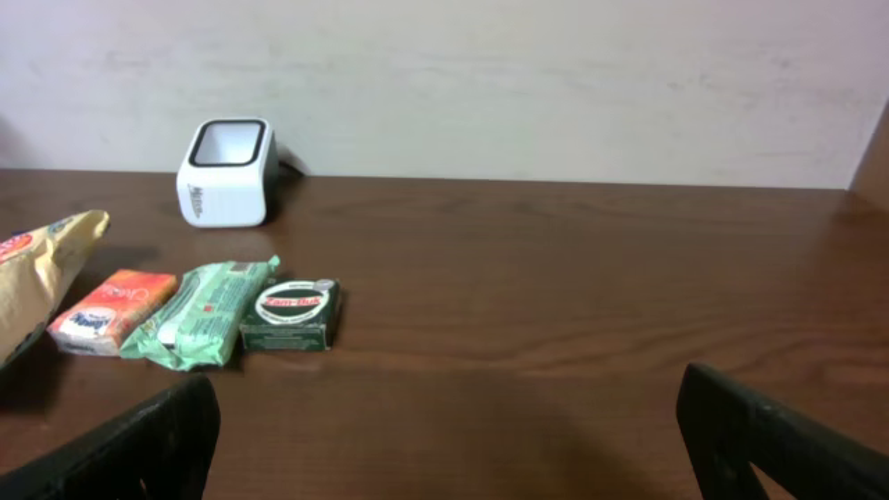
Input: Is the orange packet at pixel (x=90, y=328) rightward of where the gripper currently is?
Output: No
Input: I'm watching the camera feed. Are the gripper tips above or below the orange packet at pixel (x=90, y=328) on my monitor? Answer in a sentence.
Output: The gripper tips appear below the orange packet at pixel (x=90, y=328) in the picture.
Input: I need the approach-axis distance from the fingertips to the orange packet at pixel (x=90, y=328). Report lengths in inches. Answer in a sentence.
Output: The orange packet at pixel (x=90, y=328) lies ahead of the gripper tips, along the gripper axis, by 7.3 inches.
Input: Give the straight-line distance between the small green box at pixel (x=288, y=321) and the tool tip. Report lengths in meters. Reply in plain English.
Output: Straight-line range from the fingertips to the small green box at pixel (x=288, y=321): 0.255 meters.
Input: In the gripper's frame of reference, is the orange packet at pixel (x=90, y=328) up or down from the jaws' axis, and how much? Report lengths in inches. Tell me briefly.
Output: Move the gripper 4.3 inches down.
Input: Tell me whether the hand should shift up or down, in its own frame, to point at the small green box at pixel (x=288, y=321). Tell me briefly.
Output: It's down in the gripper's frame.
